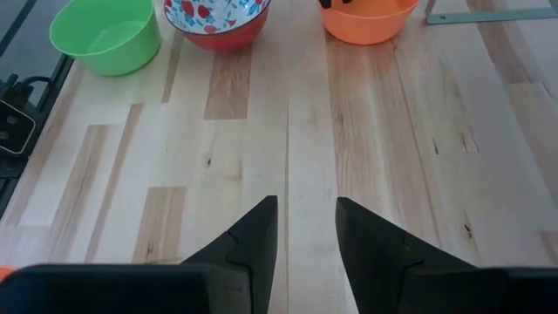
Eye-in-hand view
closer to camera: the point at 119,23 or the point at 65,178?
The point at 65,178

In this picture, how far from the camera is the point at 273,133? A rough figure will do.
28 cm

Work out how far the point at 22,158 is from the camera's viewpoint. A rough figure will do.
29 cm

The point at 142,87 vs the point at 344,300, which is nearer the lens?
The point at 344,300

